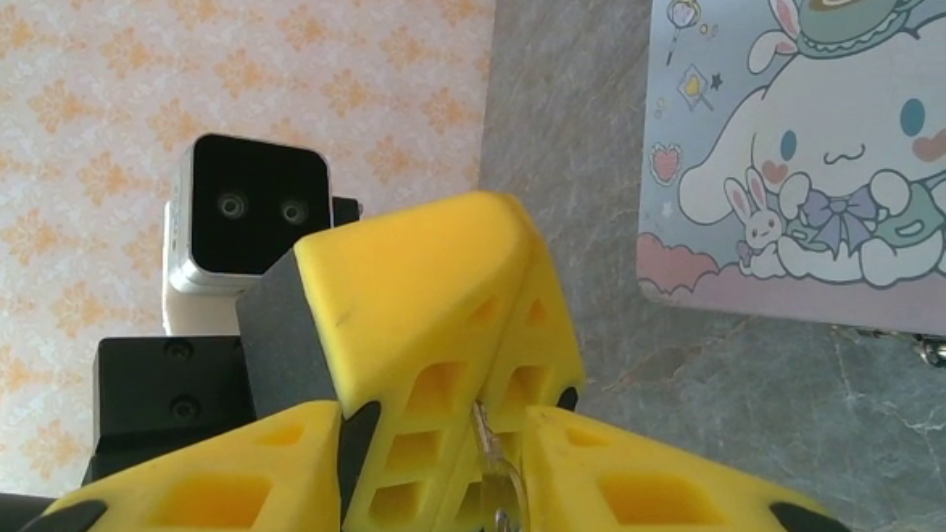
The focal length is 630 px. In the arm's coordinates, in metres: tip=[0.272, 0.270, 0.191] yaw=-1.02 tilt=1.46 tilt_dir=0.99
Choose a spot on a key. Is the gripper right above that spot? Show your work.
Key: at (485, 445)
Spot straight below the gripper: (439, 434)
Error right in the picture: about -0.013 m, after correcting for the viewing angle (in raw pixels, the point is right of the landing spot)
Error up in the picture: about 0.002 m
Picture right, in the arm's axes = (cos(yaw), sin(yaw)) = (cos(-1.02), sin(-1.02)) = (0.523, -0.852)
Picture up, in the arm's axes = (-sin(yaw), cos(yaw)) = (0.852, 0.523)
Move = error right * picture right + error up * picture up = -0.013 * (0.523, -0.852) + 0.002 * (0.852, 0.523) = (-0.005, 0.012) m
New position = tip + move = (0.272, 0.270) + (-0.005, 0.012) = (0.267, 0.282) m
Distance to move = sqrt((-0.005)^2 + 0.012^2) = 0.013 m
Lined up (within 0.02 m)? 0.013 < 0.02, so yes
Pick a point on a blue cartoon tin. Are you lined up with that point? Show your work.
Blue cartoon tin: at (816, 139)
Spot straight below the gripper: (439, 434)
Error right in the picture: about 0.003 m
Error up in the picture: about 0.080 m
Picture right, in the arm's axes = (cos(yaw), sin(yaw)) = (cos(-1.02), sin(-1.02)) = (0.523, -0.852)
Picture up, in the arm's axes = (-sin(yaw), cos(yaw)) = (0.852, 0.523)
Move = error right * picture right + error up * picture up = 0.003 * (0.523, -0.852) + 0.080 * (0.852, 0.523) = (0.070, 0.039) m
New position = tip + move = (0.272, 0.270) + (0.070, 0.039) = (0.342, 0.309) m
Distance to move = sqrt(0.070^2 + 0.039^2) = 0.080 m
Lined up (within 0.02 m)? 0.080 >= 0.02, so no
